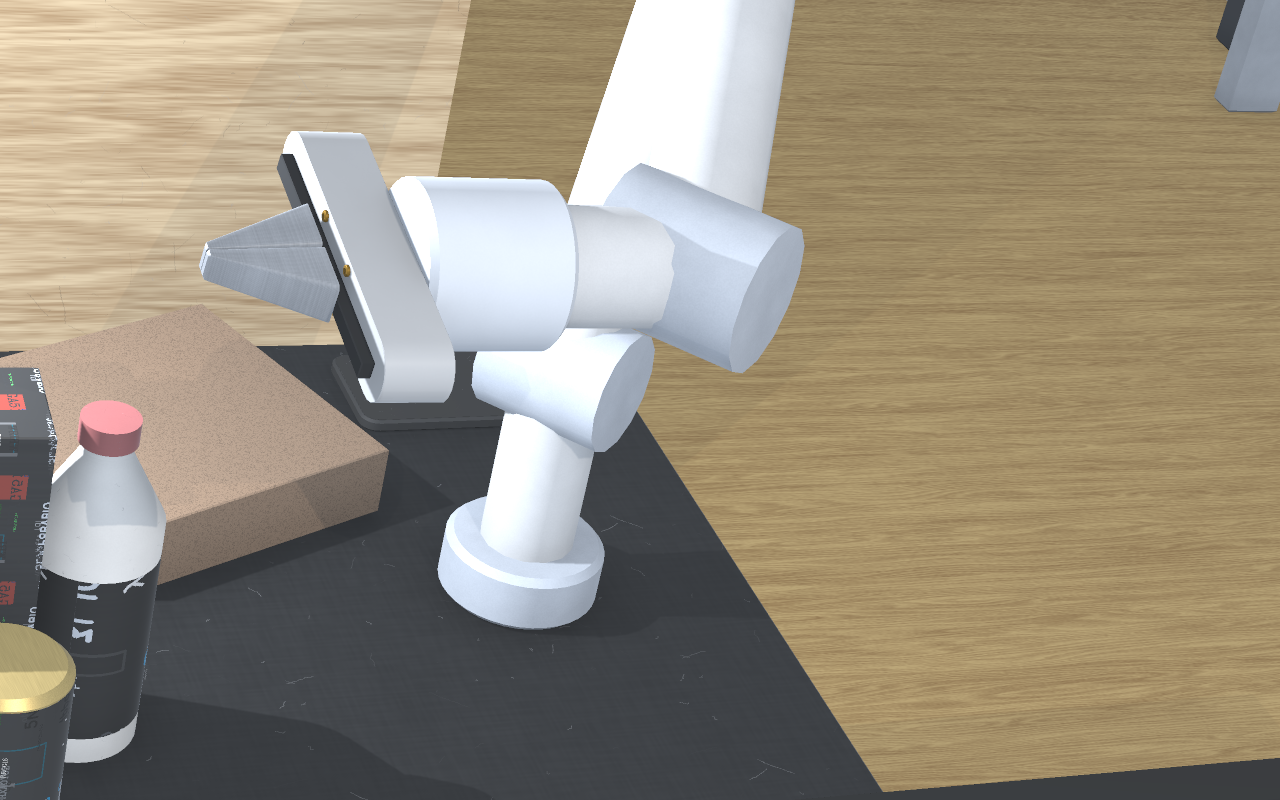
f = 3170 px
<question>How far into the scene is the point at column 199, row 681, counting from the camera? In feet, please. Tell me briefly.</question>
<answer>Estimated at 5.5 feet.</answer>
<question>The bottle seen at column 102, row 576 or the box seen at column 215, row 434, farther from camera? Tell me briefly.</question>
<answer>The box is more distant.</answer>
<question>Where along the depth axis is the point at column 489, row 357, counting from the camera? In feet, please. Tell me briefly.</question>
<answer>About 5.6 feet.</answer>
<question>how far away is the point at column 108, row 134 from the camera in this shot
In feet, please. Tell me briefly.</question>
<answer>It's 7.3 feet away.</answer>
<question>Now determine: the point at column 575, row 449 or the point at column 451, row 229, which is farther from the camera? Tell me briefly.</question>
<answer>The point at column 575, row 449 is the more distant one.</answer>
